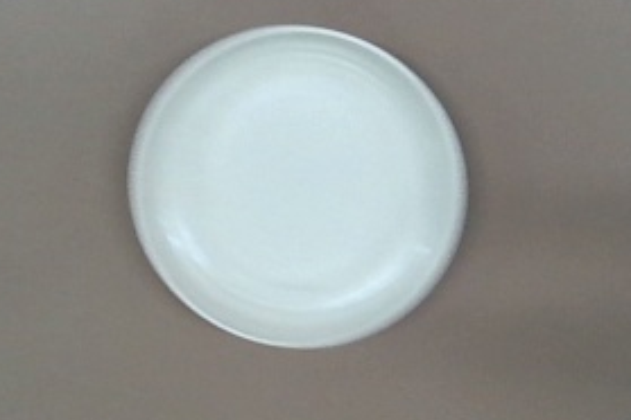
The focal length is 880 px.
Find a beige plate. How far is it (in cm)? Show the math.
Location: (297, 184)
Edge pixels: (127, 187), (467, 187)
Apparent size = 467 - 127 = 340 px
True size: about 20.5 cm
Depth = focal length * true size / apparent size = 880 * 20.5 / 340 = 53.1 cm
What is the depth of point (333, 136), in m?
0.537
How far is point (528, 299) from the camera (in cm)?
56.2
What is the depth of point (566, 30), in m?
0.525
